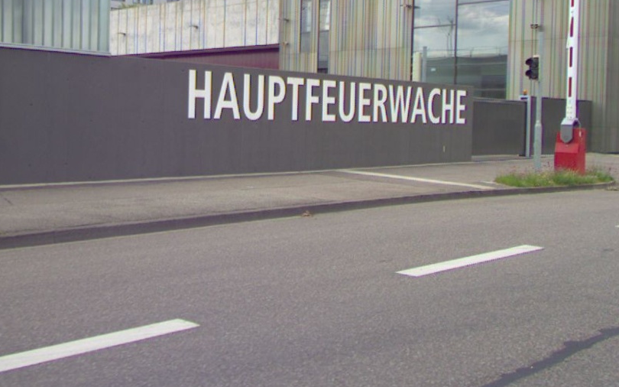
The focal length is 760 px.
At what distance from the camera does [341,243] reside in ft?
31.9

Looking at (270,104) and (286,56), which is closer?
(270,104)

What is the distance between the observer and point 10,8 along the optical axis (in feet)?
41.3

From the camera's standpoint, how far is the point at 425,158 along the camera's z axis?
23.7 metres

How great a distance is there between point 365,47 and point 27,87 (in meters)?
30.7

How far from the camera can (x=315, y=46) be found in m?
44.0

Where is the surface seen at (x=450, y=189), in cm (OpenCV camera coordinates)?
(279, -11, 1669)

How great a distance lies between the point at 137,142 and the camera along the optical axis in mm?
15109

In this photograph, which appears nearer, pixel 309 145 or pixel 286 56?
pixel 309 145

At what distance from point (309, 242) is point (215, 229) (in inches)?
57.1

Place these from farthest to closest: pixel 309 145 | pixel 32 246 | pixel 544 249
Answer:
pixel 309 145, pixel 544 249, pixel 32 246

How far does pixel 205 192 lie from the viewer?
44.6 ft

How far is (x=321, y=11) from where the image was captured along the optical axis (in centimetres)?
4376

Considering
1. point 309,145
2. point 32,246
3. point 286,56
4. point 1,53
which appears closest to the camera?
point 32,246

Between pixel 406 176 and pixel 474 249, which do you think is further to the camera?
pixel 406 176

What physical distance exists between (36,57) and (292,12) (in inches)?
1301

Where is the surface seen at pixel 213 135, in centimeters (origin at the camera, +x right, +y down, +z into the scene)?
(-210, -122, 1678)

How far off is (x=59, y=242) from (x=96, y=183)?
17.0ft

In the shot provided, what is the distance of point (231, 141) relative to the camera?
17.3 metres

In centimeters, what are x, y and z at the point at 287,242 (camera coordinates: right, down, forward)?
(-29, 57, 968)

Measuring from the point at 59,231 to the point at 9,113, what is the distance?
15.5ft

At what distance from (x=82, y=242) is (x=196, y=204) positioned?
2.93 m

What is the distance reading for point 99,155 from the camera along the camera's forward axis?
565 inches
